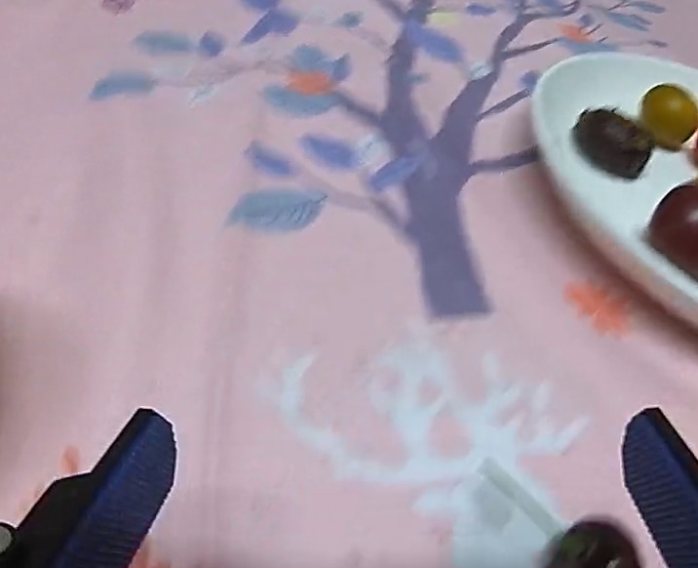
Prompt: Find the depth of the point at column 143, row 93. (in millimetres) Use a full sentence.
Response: From the viewpoint of this photo, the point at column 143, row 93 is 308 mm away.

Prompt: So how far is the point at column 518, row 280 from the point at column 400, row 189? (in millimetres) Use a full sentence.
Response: Taking depth into account, the point at column 518, row 280 and the point at column 400, row 189 are 71 mm apart.

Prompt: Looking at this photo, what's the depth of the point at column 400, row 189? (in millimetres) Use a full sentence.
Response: Looking through the camera, the point at column 400, row 189 is about 273 mm away.

